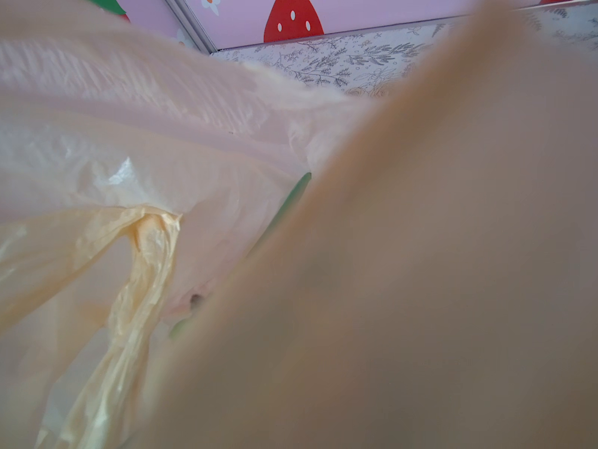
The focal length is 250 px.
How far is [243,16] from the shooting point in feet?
1.648

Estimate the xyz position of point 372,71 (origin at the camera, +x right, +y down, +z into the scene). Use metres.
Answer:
(0.093, -0.181, 0.317)

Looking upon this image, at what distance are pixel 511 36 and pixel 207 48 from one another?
0.625 metres

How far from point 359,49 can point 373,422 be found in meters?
0.395

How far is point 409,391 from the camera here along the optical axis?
116mm

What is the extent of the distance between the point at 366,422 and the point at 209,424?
0.064 meters

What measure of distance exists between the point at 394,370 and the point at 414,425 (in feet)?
0.213

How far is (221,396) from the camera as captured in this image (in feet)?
0.375

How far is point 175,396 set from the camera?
0.124m

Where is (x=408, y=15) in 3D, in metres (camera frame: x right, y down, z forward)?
(0.151, -0.272, 0.349)

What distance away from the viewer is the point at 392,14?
14.18 inches

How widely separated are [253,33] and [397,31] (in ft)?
1.085

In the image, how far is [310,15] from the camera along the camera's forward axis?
429 millimetres

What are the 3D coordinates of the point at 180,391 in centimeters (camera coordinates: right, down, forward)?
(-5.6, 7.3, 11.7)

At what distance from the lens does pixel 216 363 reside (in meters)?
0.118

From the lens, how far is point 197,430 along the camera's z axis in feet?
0.255

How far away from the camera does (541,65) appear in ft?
0.733

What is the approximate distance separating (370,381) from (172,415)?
5.7 cm
